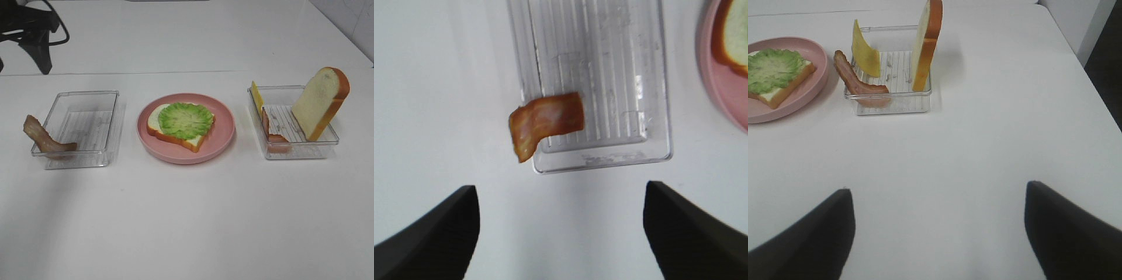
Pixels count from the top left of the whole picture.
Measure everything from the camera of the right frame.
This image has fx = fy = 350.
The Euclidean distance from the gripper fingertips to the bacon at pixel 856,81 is forty-one centimetres.
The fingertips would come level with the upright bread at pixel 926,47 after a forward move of thirty-seven centimetres.
